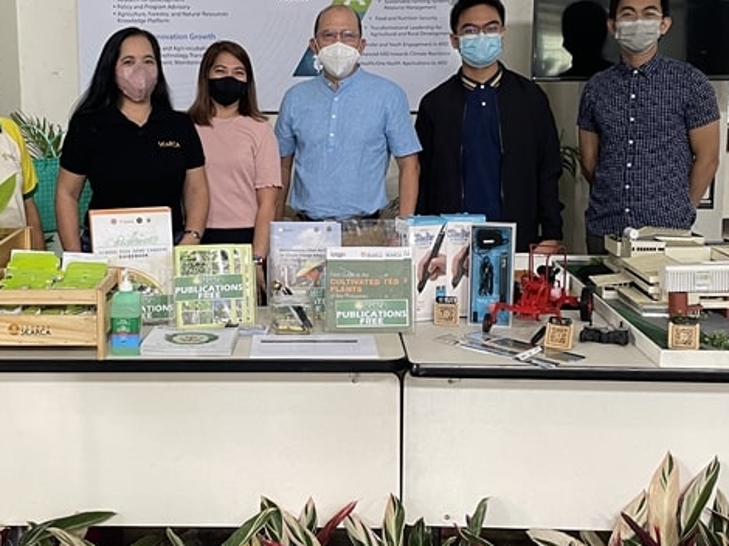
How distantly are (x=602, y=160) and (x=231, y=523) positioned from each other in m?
1.88

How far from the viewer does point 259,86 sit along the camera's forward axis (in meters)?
4.53

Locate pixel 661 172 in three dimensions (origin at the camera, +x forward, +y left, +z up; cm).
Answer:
(333, -97, 33)

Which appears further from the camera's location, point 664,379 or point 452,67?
point 452,67

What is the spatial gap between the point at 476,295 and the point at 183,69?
2.54m

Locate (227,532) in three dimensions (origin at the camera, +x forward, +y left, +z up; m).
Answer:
(2.65, 0.37, -0.69)

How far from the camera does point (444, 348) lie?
2288 millimetres

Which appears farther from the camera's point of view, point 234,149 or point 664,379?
point 234,149

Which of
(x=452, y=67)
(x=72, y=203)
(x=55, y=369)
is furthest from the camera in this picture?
(x=452, y=67)

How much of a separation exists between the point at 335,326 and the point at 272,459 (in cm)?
36

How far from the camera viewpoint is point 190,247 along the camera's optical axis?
2.42 meters

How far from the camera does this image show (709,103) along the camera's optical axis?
3359 millimetres

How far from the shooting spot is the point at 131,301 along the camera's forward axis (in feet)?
7.36

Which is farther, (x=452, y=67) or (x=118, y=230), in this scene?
(x=452, y=67)

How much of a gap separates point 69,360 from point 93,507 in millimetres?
346

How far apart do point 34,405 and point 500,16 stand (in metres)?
1.94

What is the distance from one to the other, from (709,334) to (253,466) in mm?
1043

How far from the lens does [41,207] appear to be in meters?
4.38

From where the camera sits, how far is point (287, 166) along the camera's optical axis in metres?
3.37

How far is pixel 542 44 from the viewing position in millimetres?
3862

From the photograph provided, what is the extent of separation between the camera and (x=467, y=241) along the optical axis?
2.49 m

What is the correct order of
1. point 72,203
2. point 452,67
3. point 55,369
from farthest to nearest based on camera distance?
point 452,67 → point 72,203 → point 55,369

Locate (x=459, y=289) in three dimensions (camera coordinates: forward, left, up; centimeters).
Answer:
(250, -23, -4)
